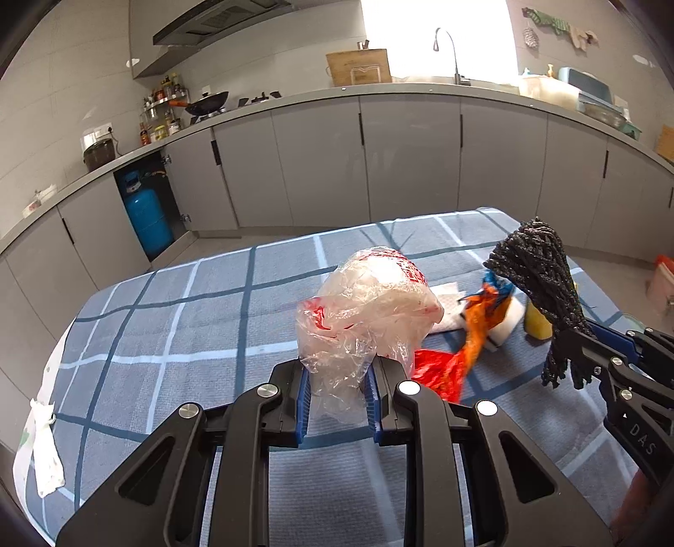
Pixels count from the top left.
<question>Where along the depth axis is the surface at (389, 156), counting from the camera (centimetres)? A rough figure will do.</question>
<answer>I'd estimate 104 centimetres.</answer>
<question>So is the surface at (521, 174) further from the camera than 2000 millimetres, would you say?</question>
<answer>No.</answer>
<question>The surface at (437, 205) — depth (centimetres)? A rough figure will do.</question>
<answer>About 111 centimetres from the camera.</answer>
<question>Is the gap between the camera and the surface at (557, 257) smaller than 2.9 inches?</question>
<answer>No.</answer>
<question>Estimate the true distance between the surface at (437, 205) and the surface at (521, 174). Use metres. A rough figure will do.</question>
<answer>approx 0.45 metres</answer>
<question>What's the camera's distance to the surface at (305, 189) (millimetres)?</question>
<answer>Roughly 1254 millimetres.</answer>
